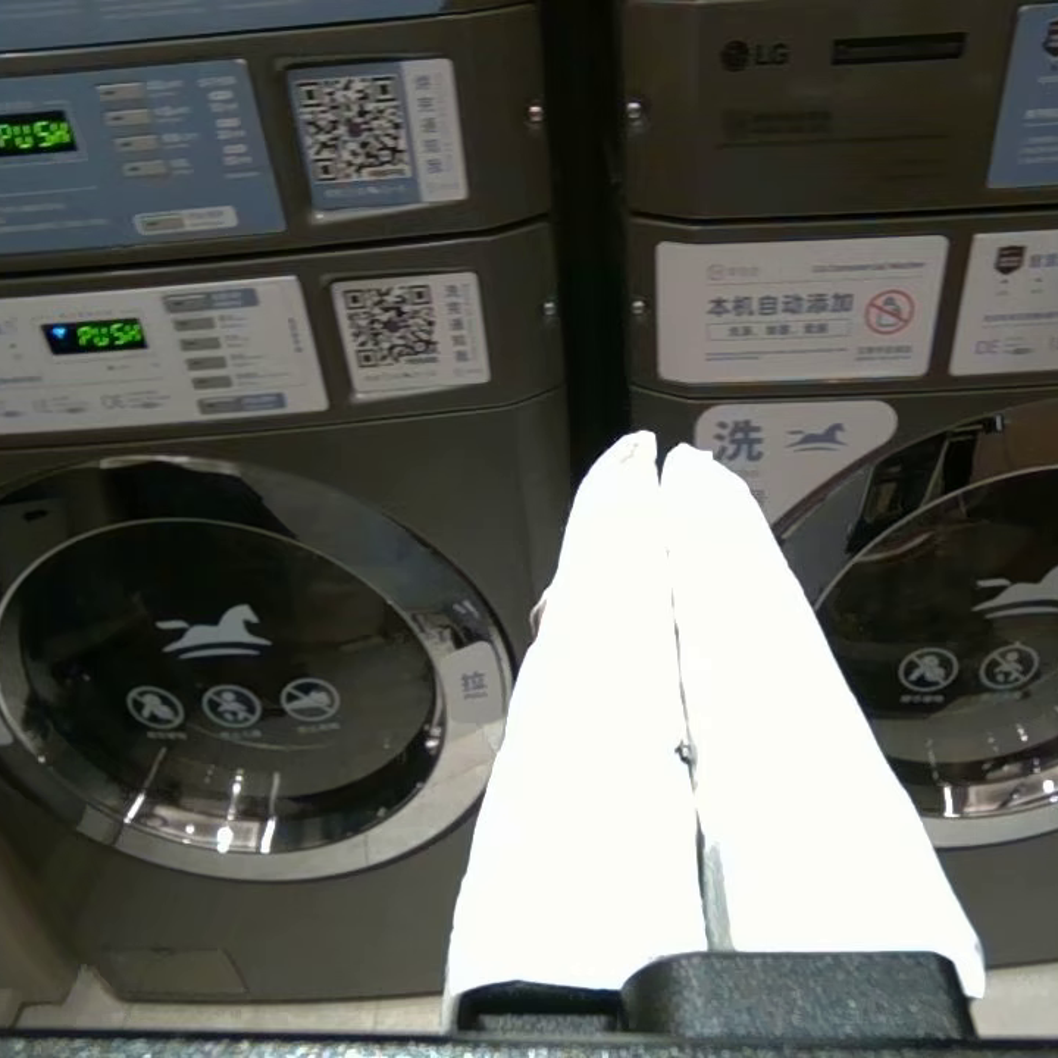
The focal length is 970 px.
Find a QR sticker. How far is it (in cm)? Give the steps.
Location: (351, 108)
Endpoints: (301, 132), (406, 124)
Span in pixels = sqrt((406 - 301)^2 + (132 - 124)^2) = 105 px
True span ≈ 6.6 cm
Depth = focal length * true span / span in pixels = 970 * 6.6 / 105 = 61.0 cm
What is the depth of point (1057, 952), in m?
1.207
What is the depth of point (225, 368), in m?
0.693
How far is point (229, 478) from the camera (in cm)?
76.1
